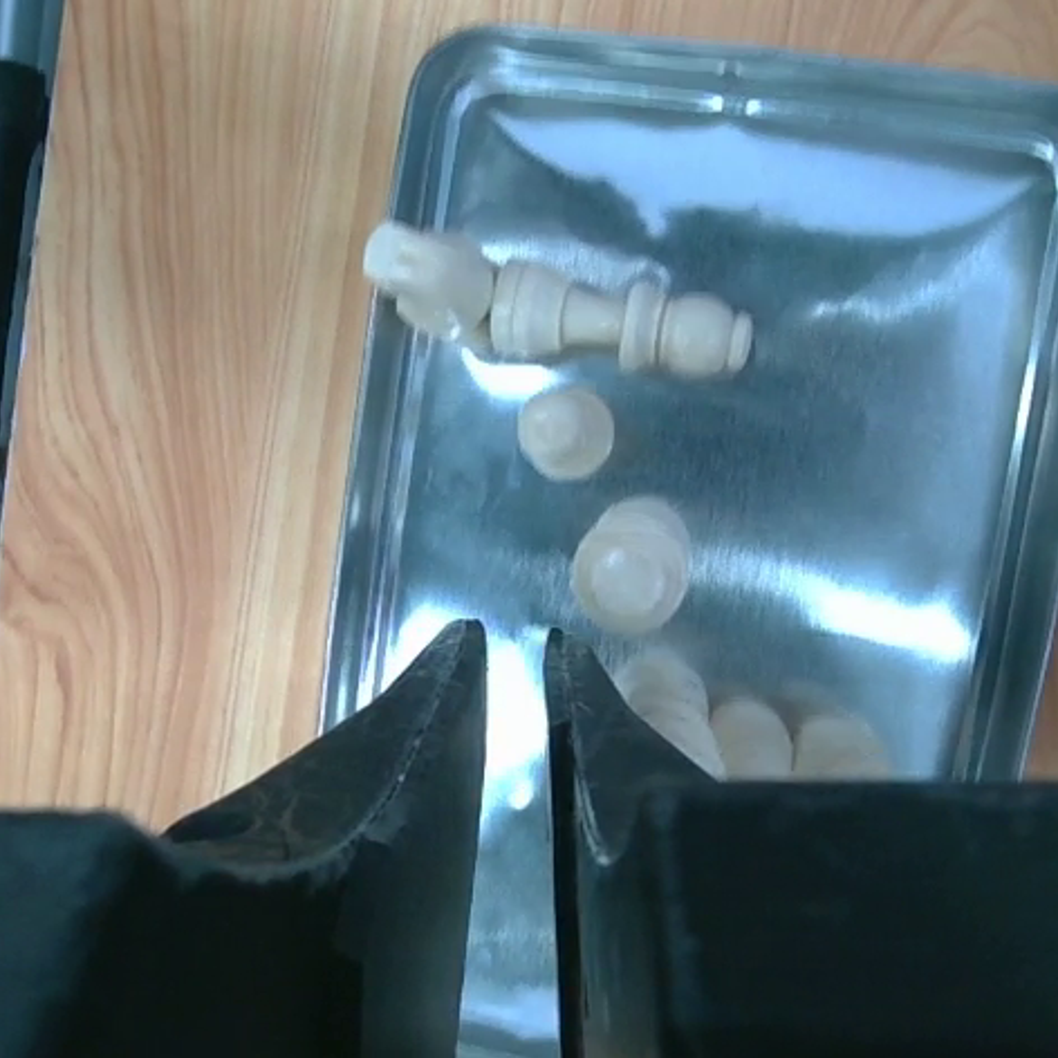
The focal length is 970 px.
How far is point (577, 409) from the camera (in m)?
0.167
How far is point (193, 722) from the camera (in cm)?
18.9
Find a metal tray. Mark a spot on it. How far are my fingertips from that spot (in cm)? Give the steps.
Where the fingertips would meet: pixel (512, 649), depth ≈ 14.9 cm
Metal tray: pixel (879, 200), depth ≈ 16.4 cm
Ahead = object depth − fingertip depth = 16.4 − 14.9 = 1.5 cm
Right of the fingertips ≈ 6.2 cm
Down from the fingertips ≈ -7.5 cm
Total distance = √(ahead² + right² + down²) = √(1.5² + 6.2² + (-7.5)²) = 9.8 cm
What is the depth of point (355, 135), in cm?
17.7
